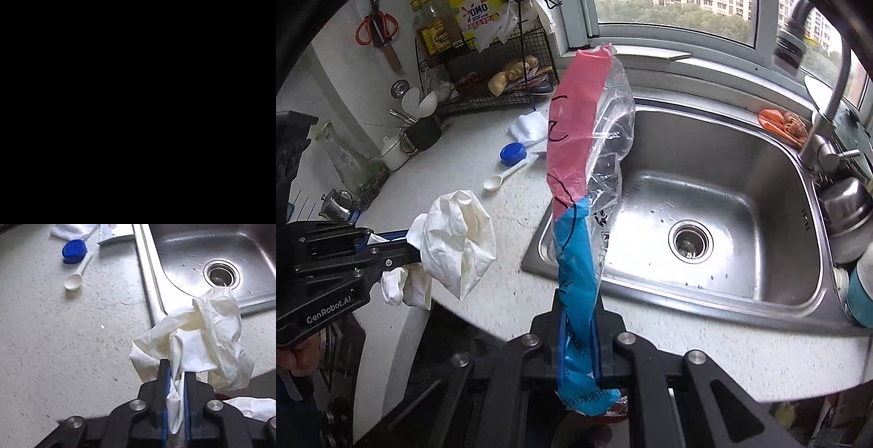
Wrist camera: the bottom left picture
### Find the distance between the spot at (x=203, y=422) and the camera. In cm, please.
about 7 cm

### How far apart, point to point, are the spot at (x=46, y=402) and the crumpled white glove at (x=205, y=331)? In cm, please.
about 22 cm

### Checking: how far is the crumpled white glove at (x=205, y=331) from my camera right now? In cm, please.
about 12 cm

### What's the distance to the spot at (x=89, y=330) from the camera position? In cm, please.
about 26 cm

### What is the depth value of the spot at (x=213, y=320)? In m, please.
about 0.12 m

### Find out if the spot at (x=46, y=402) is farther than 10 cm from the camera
yes

